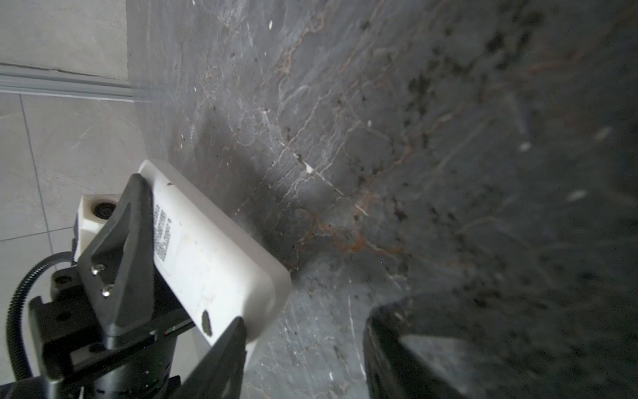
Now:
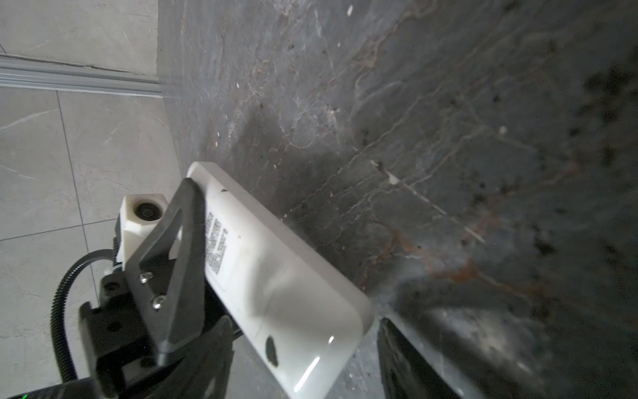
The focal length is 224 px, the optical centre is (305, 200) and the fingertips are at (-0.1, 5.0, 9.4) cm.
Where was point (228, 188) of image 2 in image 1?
[174, 182]
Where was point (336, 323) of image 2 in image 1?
[255, 290]
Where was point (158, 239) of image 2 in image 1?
[110, 232]
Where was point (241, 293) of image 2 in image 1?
[182, 275]
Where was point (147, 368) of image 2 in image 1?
[96, 353]
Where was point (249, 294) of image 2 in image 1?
[189, 275]
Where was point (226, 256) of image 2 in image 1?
[170, 243]
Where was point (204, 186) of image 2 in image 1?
[151, 181]
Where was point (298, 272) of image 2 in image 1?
[227, 250]
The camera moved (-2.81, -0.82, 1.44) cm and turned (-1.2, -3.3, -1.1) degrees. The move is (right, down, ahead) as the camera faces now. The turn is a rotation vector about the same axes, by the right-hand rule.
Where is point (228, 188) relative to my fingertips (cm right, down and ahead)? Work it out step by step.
In image 1: (174, 182)
Lens distortion: small
Corrected for the turn = (174, 182) rotated by (1.2, 3.3, 1.1) degrees = (191, 176)
Disparity in x = 191 - 228 = -37 px
Pixels from centre = 191 - 305 = -114 px
Depth = (focal length × move right - pixels from centre × move ahead) / disparity = (224 × (-2.81) - (-114) × 1.44) / (-37) = (-629.44 - (-164.16)) / (-37) = -465.28 / (-37) = 12.6 cm
Right of the camera = (x - centre x) × depth / focal length = (228 - 305) × 12.6 / 224 = -4.3 cm
Down from the camera = (y - centre y) × depth / focal length = (188 - 200) × 12.6 / 224 = -0.7 cm
Offset = (right, down, depth) - fingertips = (-4.3, -0.7, 12.6) - (-0.1, 5.0, 9.4) = (-4.2, -5.7, 3.2) cm
If I closed now, would that point be between the fingertips? no
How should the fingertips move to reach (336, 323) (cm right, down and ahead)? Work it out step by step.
In image 1: (255, 290)
Lens distortion: small
Corrected for the turn = (255, 290) rotated by (1.2, 3.3, 1.1) degrees = (267, 283)
Disparity in x = 267 - 336 = -69 px
Pixels from centre = 267 - 305 = -38 px
Depth = (focal length × move right - pixels from centre × move ahead) / disparity = (224 × (-2.81) - (-38) × 1.44) / (-69) = (-629.44 - (-54.72)) / (-69) = -574.72 / (-69) = 8.3 cm
Right of the camera ≈ 1.2 cm
Down from the camera ≈ 4.3 cm
Offset = (right, down, depth) - fingertips = (1.2, 4.3, 8.3) - (-0.1, 5.0, 9.4) = (1.3, -0.7, -1.1) cm
If I closed now, would that point be between the fingertips? maybe
